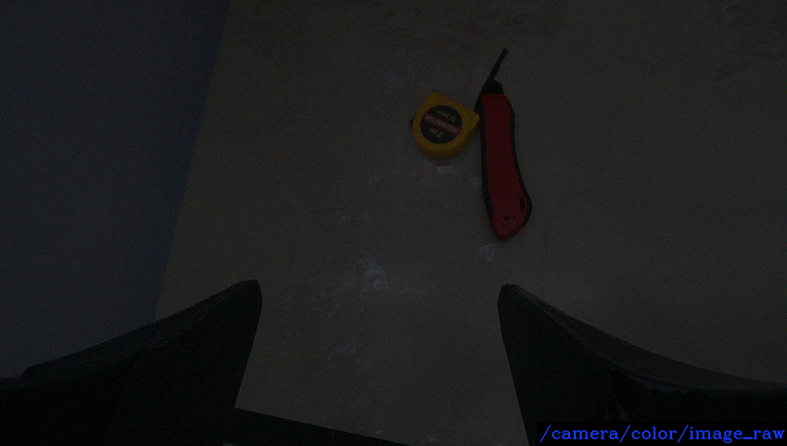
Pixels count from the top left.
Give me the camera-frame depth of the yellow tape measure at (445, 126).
384 mm

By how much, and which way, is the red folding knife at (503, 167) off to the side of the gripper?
Right: 103 mm

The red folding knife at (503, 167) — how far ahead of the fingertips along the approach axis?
203 mm

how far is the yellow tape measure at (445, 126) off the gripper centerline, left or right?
Right: 52 mm

